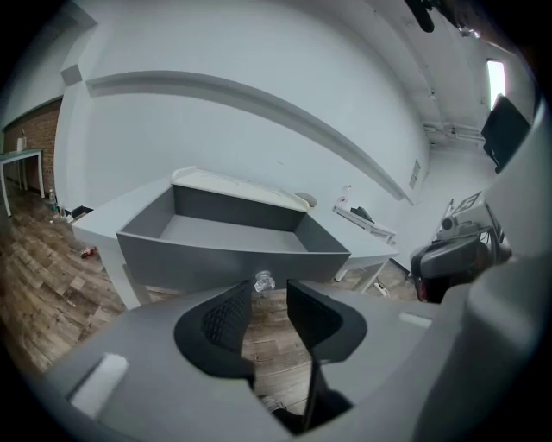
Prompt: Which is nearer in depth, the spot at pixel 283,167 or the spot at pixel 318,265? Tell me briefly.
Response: The spot at pixel 318,265 is the nearer one.

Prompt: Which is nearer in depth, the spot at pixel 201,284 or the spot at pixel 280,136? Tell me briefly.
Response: The spot at pixel 201,284 is the nearer one.

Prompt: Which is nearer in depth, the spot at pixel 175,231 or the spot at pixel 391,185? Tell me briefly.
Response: The spot at pixel 175,231 is the nearer one.

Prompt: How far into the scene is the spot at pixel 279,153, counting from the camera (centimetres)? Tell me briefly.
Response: About 113.0 centimetres.

